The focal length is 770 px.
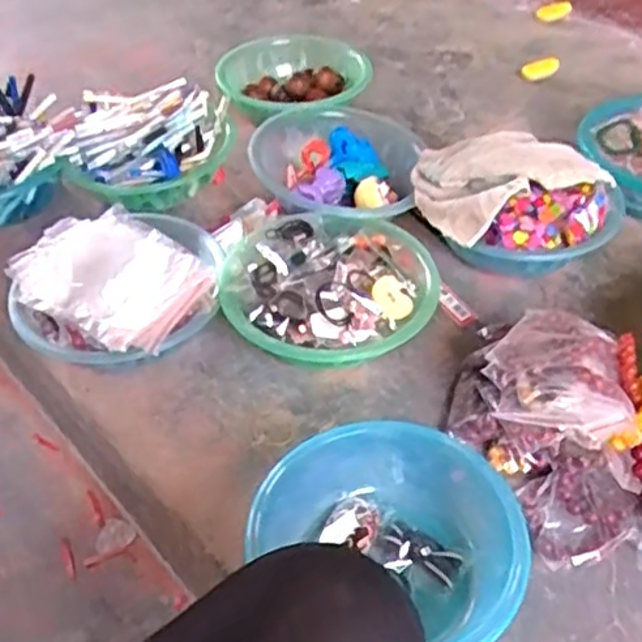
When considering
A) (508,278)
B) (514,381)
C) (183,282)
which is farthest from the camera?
(508,278)

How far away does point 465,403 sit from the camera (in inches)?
30.80

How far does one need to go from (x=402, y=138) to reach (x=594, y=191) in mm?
271

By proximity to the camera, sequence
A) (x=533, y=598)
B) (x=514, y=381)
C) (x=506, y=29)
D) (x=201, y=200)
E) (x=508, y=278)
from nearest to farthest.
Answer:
(x=533, y=598) → (x=514, y=381) → (x=508, y=278) → (x=201, y=200) → (x=506, y=29)

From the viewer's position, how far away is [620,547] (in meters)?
0.670

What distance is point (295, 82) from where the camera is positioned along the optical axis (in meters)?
1.173

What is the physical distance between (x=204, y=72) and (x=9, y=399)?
0.667 metres

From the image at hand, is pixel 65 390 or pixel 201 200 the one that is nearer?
pixel 65 390

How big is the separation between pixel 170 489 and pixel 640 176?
0.680 meters

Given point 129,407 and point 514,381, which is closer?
point 514,381

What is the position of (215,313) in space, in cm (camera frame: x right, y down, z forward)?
(-11.4, -0.8, 83.9)

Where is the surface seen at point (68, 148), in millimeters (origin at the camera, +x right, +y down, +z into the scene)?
(-327, -224, 1003)

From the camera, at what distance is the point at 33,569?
89.3cm

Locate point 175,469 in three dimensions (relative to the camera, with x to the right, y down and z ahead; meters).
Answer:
(-0.147, 0.150, 0.776)

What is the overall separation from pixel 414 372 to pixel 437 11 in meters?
0.845

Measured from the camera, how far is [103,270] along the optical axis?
32.92 inches

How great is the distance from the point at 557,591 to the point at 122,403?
484 millimetres

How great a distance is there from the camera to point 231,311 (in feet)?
2.744

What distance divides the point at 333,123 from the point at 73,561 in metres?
0.637

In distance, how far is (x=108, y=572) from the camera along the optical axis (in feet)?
2.941

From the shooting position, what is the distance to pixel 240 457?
30.54 inches

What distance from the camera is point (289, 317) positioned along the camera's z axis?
0.805 metres

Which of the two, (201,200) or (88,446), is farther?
(201,200)
